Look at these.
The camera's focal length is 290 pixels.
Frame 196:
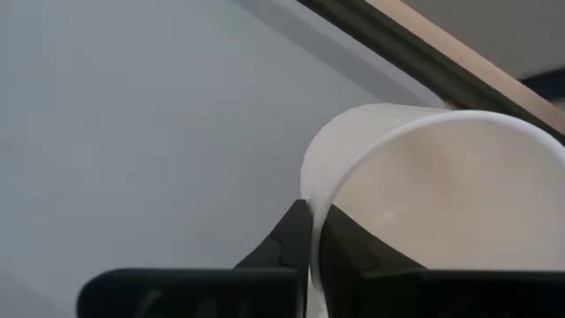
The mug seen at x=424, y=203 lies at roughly 15 cm from the camera.
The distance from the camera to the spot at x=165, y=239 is 23 cm.
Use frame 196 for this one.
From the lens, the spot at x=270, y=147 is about 21 cm away.
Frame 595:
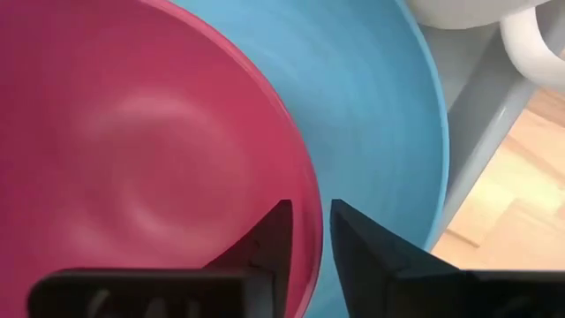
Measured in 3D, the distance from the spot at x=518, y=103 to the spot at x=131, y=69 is 18 cm.
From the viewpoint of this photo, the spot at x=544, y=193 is 17 cm away.
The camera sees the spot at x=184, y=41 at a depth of 10 cm.
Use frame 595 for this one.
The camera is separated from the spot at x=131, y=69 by 11 cm.
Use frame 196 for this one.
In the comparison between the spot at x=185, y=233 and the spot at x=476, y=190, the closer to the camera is the spot at x=476, y=190.
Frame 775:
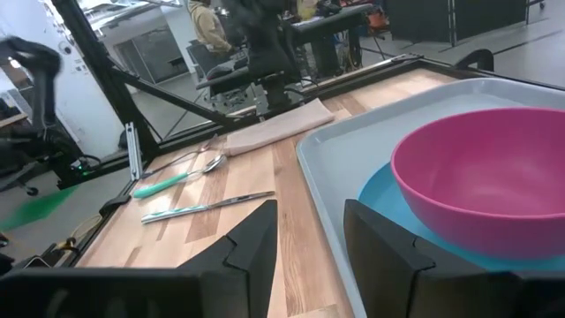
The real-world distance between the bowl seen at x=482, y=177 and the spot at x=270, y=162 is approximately 33 cm.
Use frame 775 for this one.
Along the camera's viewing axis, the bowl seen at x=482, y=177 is 28 cm out.
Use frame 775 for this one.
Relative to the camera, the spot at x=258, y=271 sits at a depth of 7 cm.
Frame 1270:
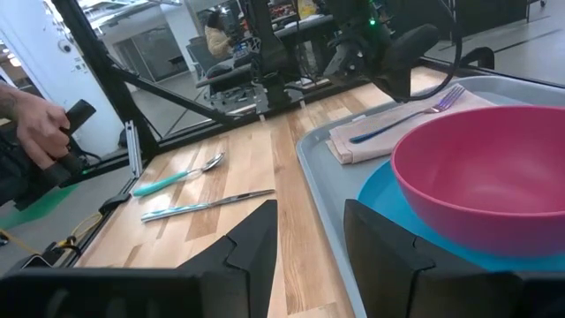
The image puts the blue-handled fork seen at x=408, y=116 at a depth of 45 cm.
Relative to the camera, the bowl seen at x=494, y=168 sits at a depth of 28 cm.
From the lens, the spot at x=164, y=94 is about 73 cm away.
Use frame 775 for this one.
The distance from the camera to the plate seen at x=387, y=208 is 29 cm.
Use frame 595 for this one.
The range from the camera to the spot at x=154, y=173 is 13 cm.
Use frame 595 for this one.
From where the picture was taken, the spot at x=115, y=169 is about 13 cm away.
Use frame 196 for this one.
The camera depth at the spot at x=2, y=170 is 24 cm.
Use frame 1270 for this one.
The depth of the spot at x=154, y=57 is 463 cm.
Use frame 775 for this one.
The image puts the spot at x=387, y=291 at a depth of 7 cm.
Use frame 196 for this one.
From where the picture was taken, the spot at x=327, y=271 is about 8 cm away.
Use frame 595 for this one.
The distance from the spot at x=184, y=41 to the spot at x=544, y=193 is 21 cm.
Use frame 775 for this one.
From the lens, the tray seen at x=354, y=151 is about 45 cm away.
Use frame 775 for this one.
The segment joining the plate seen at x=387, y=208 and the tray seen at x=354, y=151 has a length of 17 cm.
